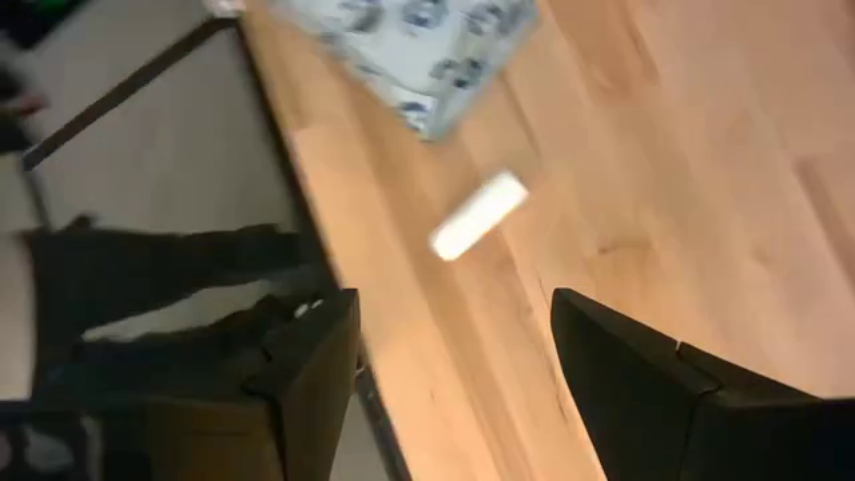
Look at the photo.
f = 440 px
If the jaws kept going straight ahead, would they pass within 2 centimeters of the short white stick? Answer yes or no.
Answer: No
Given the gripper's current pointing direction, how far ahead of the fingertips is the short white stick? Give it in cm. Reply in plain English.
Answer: Only counting the approach direction, the short white stick is forward of the fingertip plane by 19.9 centimeters.
